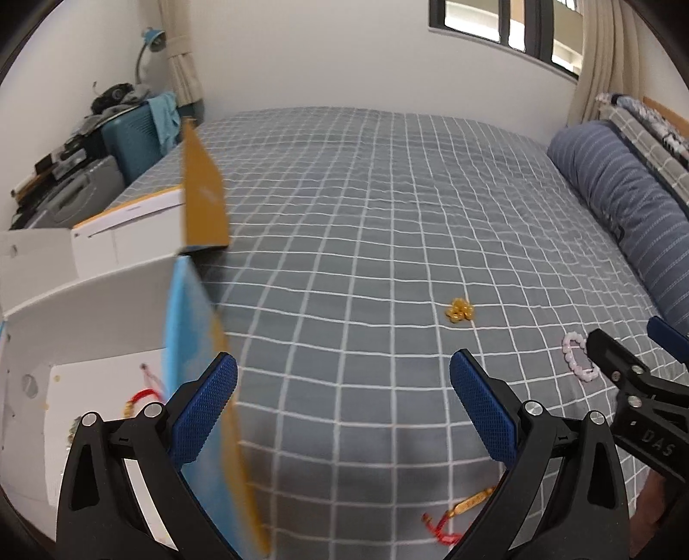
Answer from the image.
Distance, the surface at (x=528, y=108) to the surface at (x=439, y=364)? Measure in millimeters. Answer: 1167 mm
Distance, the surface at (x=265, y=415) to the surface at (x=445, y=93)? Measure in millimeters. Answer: 1142 mm
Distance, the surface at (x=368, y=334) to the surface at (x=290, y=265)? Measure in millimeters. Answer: 147 mm
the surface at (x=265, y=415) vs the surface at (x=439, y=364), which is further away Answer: The surface at (x=439, y=364)
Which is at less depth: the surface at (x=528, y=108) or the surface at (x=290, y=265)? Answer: The surface at (x=290, y=265)
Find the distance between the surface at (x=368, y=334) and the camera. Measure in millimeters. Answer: 275 mm
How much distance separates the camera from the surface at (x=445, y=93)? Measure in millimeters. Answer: 787 mm
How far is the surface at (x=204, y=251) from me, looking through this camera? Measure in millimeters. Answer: 383 mm
